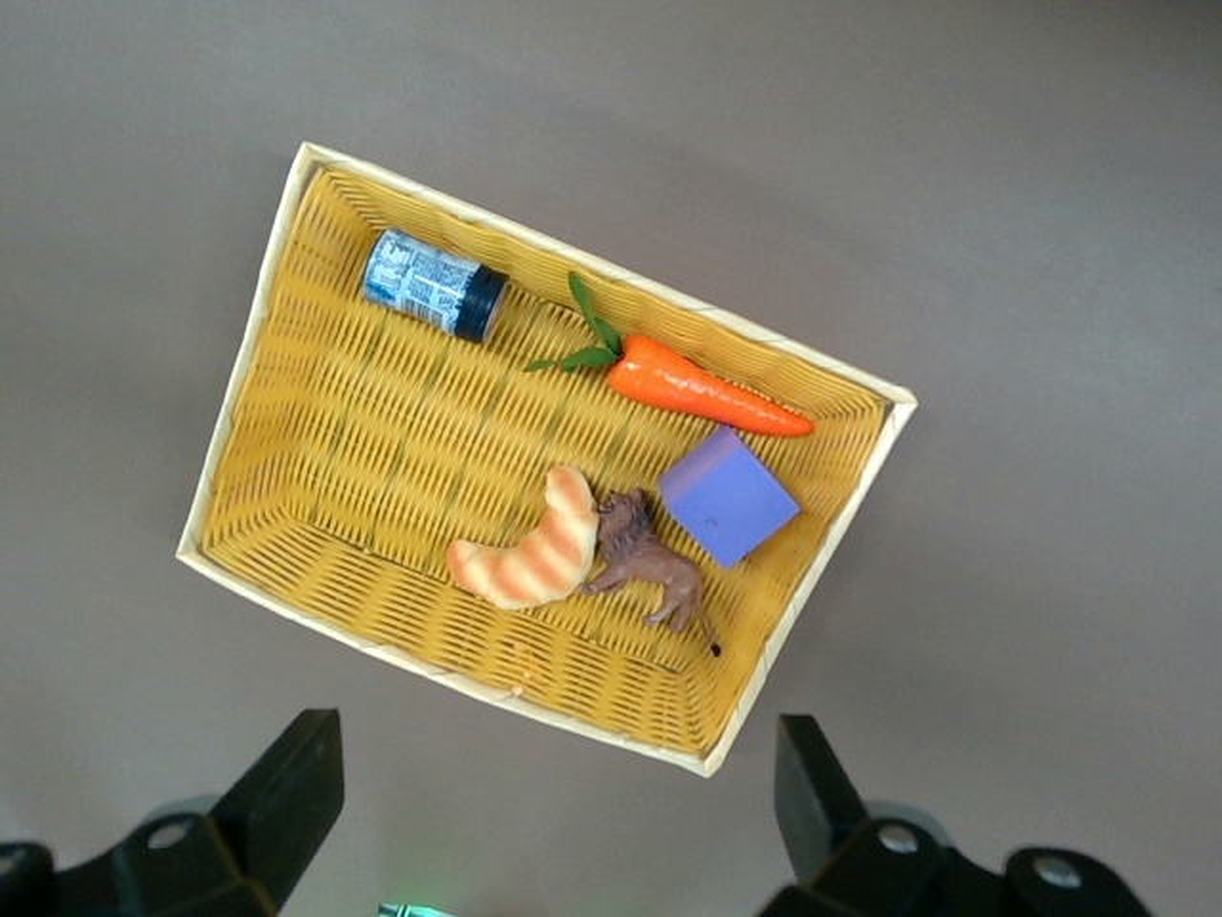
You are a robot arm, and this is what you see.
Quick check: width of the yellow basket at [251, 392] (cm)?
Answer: Roughly 38.0 cm.
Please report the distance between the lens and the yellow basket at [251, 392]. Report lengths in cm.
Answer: Roughly 45.8 cm.
